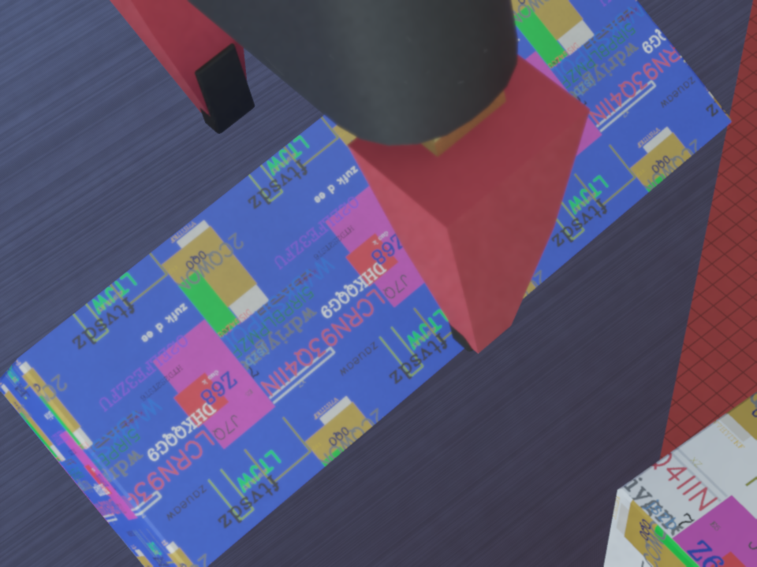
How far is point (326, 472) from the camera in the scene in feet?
4.221

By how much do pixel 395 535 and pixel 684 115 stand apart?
838 mm

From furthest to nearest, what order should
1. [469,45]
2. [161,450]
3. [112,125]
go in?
[112,125] → [161,450] → [469,45]

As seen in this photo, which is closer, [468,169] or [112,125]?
[468,169]

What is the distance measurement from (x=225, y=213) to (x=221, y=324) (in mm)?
28

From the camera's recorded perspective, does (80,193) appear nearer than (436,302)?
No

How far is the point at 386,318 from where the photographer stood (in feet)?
1.889

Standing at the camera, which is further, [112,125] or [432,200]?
[112,125]

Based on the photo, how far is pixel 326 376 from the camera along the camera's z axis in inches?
22.45

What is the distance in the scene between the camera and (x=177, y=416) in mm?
560

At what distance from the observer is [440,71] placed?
456mm

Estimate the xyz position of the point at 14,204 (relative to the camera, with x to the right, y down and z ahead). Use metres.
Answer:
(-0.147, -0.032, 0.921)

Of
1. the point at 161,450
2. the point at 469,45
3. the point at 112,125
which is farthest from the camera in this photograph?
the point at 112,125

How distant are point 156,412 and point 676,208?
87.3cm

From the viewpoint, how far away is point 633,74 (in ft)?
1.969

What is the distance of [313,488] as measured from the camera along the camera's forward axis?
1287 mm

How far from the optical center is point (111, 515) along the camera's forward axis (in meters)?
0.602

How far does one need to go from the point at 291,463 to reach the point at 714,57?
78.2 cm

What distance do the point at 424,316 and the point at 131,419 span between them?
0.079 meters

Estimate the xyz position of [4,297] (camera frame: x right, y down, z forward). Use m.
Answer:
(-0.157, 0.006, 0.957)

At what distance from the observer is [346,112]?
47.0 cm

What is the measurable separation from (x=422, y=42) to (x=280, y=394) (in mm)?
145

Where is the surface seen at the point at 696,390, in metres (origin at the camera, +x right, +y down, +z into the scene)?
(0.270, 0.091, 1.932)
